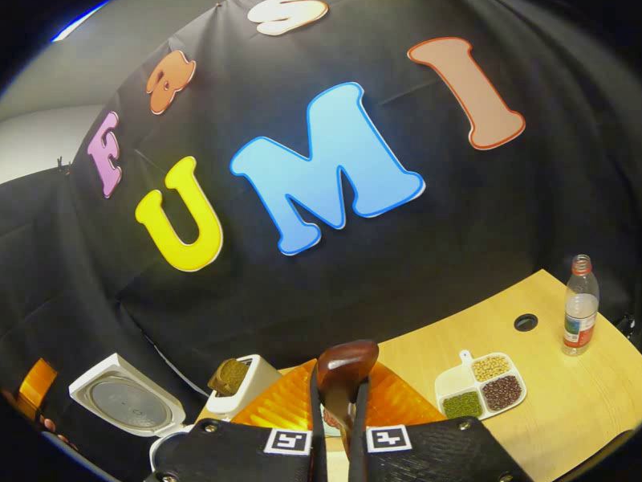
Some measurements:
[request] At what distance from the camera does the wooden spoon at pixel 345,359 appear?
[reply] Around 9.9 cm.
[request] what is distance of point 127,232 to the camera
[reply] 66.7 cm, roughly.
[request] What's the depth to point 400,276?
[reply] That's 54.6 cm.
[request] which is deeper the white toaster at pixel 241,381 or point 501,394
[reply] The white toaster at pixel 241,381, by depth.
